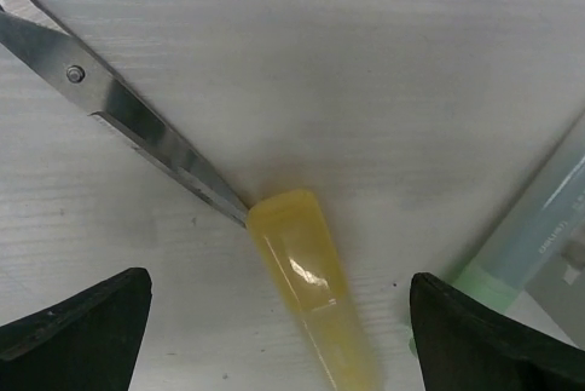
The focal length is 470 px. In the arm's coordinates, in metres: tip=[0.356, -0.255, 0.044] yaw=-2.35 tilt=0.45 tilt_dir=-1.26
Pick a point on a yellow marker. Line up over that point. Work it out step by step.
Yellow marker: at (288, 224)
Spot straight below the gripper: (275, 271)
Gap right in the image ≈ 0.004 m
Gap up in the image ≈ 0.017 m
Image right, in the arm's axes = (cos(yaw), sin(yaw)) = (cos(-2.35), sin(-2.35)) = (-0.703, -0.711)
Image up, in the arm's axes = (-sin(yaw), cos(yaw)) = (0.711, -0.703)
Move = gap right * image right + gap up * image up = 0.004 * (-0.703, -0.711) + 0.017 * (0.711, -0.703) = (0.009, -0.015) m
Target = tip + move = (0.356, -0.255) + (0.009, -0.015) = (0.365, -0.270) m
Distance to move = sqrt(0.009^2 + (-0.015)^2) = 0.017 m
Lined up before the move (within 0.02 m)? 0.017 < 0.02, so yes
